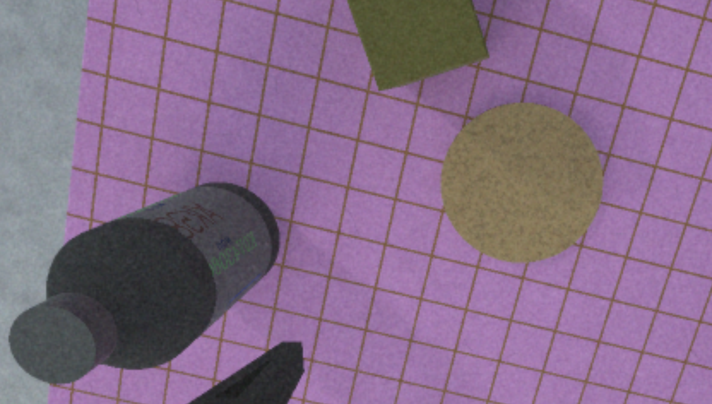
[INFO] far object the bottle at column 146, row 283 vs the coaster at column 521, row 182: coaster
[INFO] sensor-to-pixel column 468, row 98 distance (meters): 0.334
[INFO] distance camera to pixel column 394, row 351 (meters): 0.375
[INFO] deeper of pixel column 433, row 118 and pixel column 139, row 259: pixel column 433, row 118
[INFO] which nearer pixel column 9, row 355 vs pixel column 96, row 250: pixel column 96, row 250
[INFO] pixel column 86, row 262 z distance from camera (meters): 0.268
